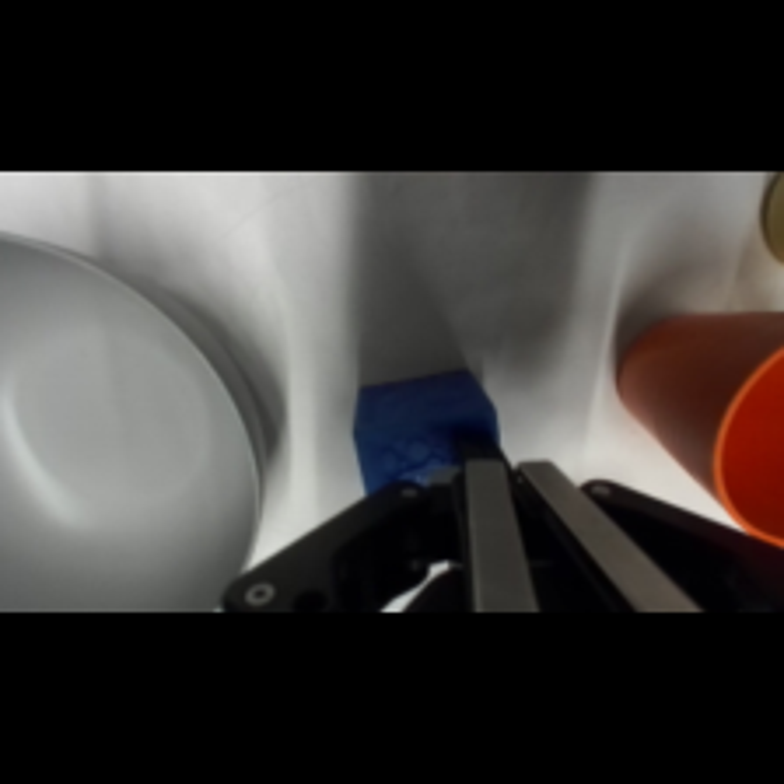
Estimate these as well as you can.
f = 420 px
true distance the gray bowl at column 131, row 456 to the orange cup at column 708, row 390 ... 256 millimeters
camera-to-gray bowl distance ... 218 millimeters
